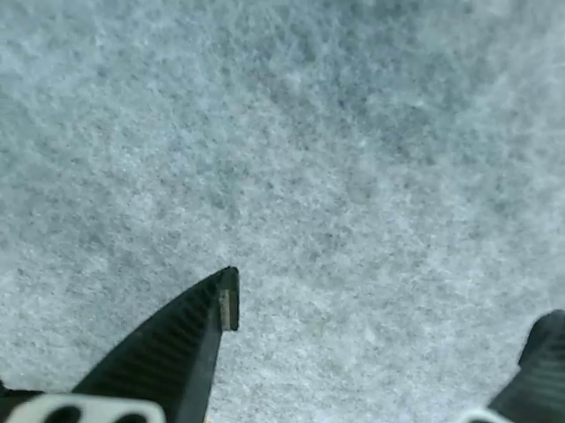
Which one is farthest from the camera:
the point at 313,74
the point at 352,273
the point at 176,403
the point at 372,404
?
the point at 372,404

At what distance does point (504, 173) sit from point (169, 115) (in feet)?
0.34

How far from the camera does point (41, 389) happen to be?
180 mm

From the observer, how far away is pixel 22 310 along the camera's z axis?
162mm

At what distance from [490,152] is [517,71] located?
0.02m

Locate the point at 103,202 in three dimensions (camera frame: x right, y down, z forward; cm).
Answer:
(-6.0, -0.2, 13.9)

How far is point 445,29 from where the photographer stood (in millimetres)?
107

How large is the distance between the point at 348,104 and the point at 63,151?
92 millimetres

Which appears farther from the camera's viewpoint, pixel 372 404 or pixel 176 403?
pixel 372 404

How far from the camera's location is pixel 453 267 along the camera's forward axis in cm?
14.2

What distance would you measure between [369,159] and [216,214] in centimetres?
5.4

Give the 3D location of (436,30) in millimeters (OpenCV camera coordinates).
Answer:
(43, -48, 108)

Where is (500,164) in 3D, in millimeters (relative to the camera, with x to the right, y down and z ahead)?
(68, -14, 123)

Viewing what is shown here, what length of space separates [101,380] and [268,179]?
7.5 cm

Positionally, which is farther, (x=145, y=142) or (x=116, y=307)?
(x=116, y=307)

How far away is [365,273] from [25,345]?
0.476 ft

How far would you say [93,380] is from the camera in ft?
0.26

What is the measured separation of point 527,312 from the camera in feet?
0.49

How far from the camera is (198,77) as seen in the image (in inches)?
4.66

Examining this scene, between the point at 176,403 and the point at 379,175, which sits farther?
the point at 379,175

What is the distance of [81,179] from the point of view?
0.444ft

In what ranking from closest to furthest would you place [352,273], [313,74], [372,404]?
1. [313,74]
2. [352,273]
3. [372,404]

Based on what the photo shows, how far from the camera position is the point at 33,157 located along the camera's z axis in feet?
0.43
